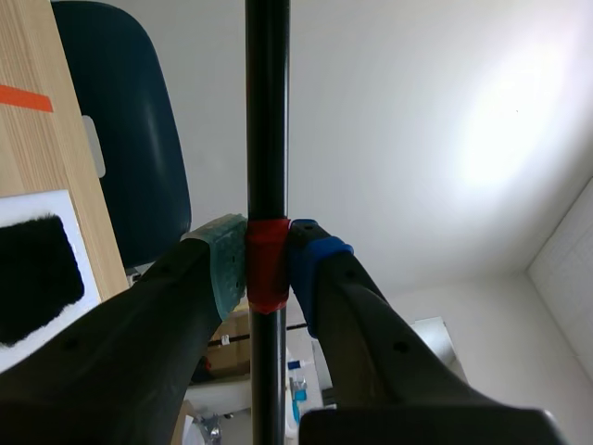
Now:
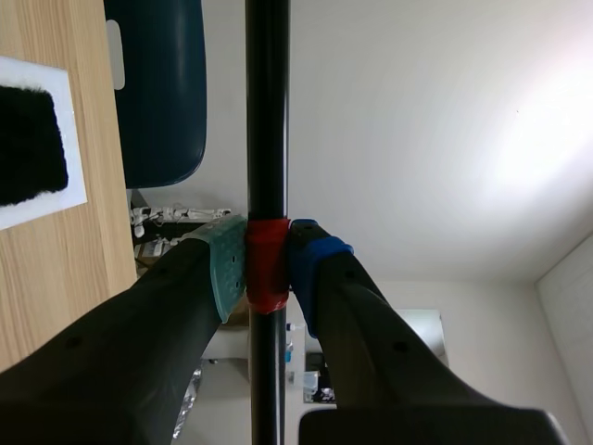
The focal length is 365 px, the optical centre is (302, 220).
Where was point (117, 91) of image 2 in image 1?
[101, 179]
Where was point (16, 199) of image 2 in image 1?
[45, 321]
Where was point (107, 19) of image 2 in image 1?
[82, 117]
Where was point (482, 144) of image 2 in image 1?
[446, 152]
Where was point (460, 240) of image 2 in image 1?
[447, 244]
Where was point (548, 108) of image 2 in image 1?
[497, 109]
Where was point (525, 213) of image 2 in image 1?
[501, 207]
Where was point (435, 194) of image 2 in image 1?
[413, 206]
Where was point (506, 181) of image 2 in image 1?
[476, 181]
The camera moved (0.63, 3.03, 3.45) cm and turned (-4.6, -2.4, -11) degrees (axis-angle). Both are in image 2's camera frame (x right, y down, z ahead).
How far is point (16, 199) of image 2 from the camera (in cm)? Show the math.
Same point in image 1: (45, 321)
Lens distortion: small
With the camera's turn undone = (45, 321) rotated by (4.6, 2.4, 11) degrees = (59, 241)
Disparity in x = 59 − 16 = 43 px
Pixels from centre = 59 − 302 = -243 px
Depth = (focal length × move right − pixels from centre × move ahead) / disparity = (365 × 0.63 − (-243) × 3.45) / 43 = (229.95 − (-838.35)) / 43 = 1068.3 / 43 = 24.8 cm
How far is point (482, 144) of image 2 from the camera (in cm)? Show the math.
Same point in image 1: (446, 152)
Lens distortion: small
With the camera's turn undone = (446, 152) rotated by (4.6, 2.4, 11) degrees = (480, 151)
Disparity in y = 151 − 144 = 7 px, too small to triangulate
Depth by eye ≈ 154.6 cm
